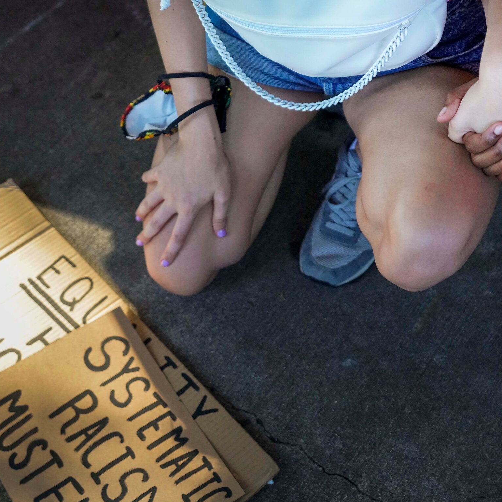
What's the end-to-end length of the zipper on fanny pack at (315, 30)? A rough figure will do. Answer: approximately 20 cm
Find which of the zipper on fanny pack at (315, 30) and the brown cardboard sign at (23, 320) lies farther from the camera. Answer: the brown cardboard sign
